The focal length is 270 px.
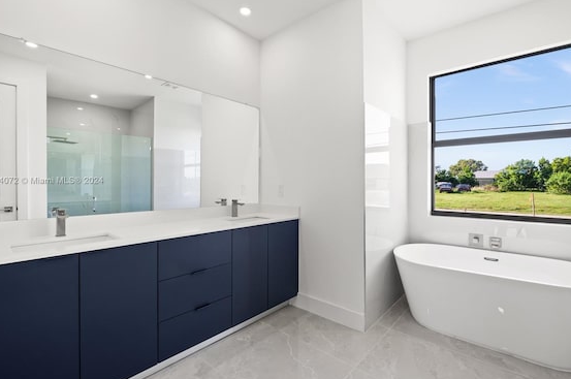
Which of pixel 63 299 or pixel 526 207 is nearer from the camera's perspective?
pixel 63 299

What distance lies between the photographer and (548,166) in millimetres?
2320

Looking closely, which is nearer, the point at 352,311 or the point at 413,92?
the point at 352,311

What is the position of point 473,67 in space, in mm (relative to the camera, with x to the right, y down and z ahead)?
(1907, -1236, 2627)

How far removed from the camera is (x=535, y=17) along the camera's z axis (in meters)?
2.18

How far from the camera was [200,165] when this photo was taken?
257 centimetres

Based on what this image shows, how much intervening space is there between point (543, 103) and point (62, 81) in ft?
12.5

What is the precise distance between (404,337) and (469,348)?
440mm

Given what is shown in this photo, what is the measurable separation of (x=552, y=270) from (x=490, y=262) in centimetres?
41

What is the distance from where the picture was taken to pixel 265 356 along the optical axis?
1.92m

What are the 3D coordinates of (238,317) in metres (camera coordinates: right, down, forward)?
(-0.36, 0.99, 2.20)

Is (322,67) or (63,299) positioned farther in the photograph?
(322,67)

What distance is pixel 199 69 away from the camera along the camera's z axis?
2.48 m

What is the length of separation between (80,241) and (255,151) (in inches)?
65.8

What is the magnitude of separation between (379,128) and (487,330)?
1736 millimetres

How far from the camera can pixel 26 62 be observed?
5.56ft

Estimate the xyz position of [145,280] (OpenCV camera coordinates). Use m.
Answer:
(-0.82, 0.53, 1.70)

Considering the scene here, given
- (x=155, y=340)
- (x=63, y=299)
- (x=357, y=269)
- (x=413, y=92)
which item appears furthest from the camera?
(x=413, y=92)

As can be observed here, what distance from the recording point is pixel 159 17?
86.2 inches

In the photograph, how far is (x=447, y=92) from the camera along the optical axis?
2835 millimetres

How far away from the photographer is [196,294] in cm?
194

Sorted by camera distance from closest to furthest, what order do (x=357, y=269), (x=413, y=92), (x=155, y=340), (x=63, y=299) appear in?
(x=63, y=299) < (x=155, y=340) < (x=357, y=269) < (x=413, y=92)

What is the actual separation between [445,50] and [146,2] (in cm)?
276
